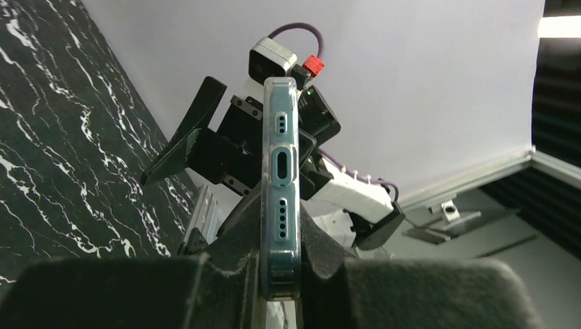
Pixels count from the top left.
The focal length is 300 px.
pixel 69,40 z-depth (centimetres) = 50
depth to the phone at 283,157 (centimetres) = 9
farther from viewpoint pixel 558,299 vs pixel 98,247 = pixel 558,299
